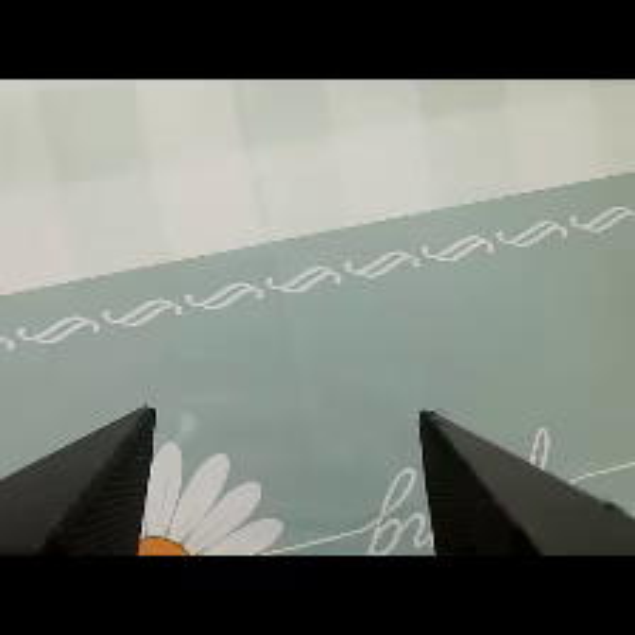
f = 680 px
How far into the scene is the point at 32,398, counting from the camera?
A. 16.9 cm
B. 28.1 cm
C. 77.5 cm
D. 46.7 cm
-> B. 28.1 cm
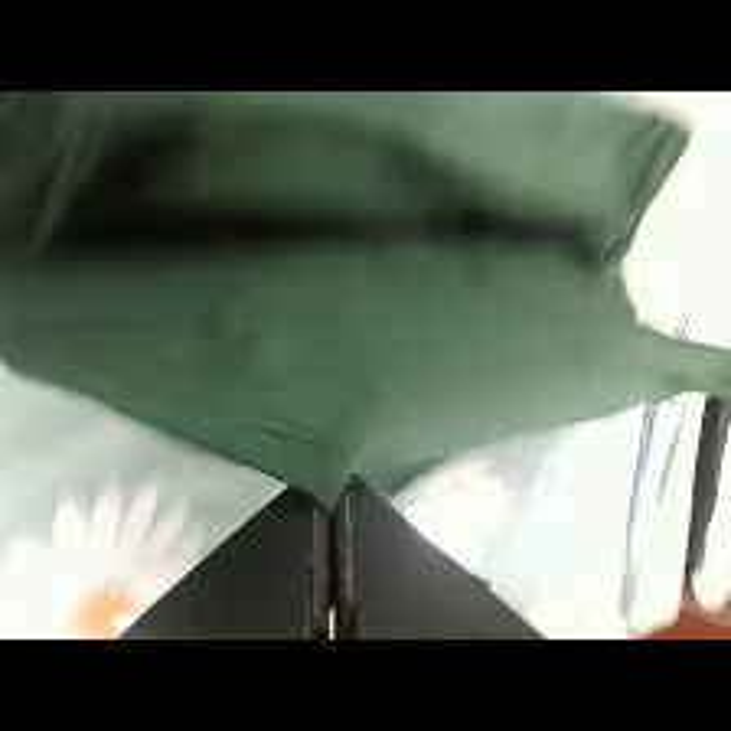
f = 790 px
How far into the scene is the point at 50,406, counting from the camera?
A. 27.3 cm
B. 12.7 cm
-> A. 27.3 cm
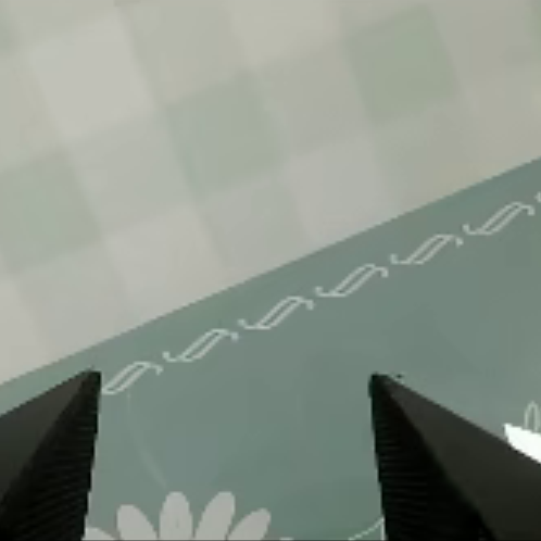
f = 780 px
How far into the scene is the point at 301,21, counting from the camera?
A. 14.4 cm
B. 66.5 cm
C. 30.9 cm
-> C. 30.9 cm
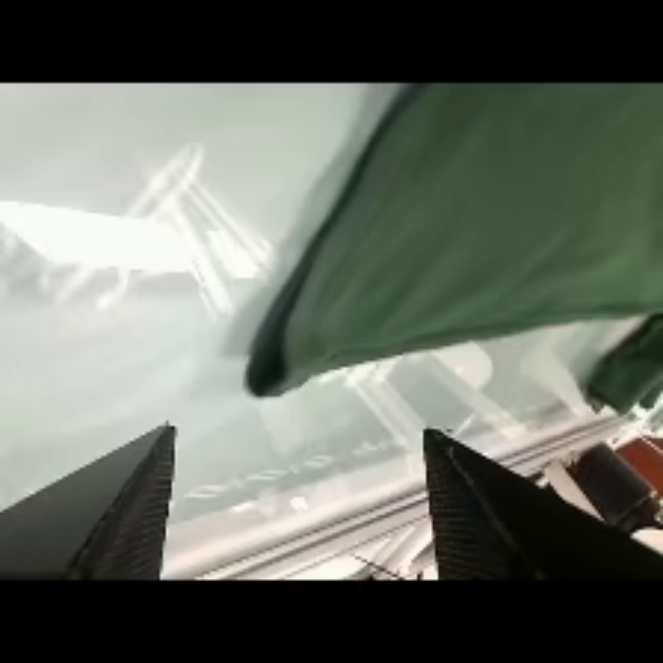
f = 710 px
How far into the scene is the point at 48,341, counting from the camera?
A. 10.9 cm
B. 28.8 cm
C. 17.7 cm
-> C. 17.7 cm
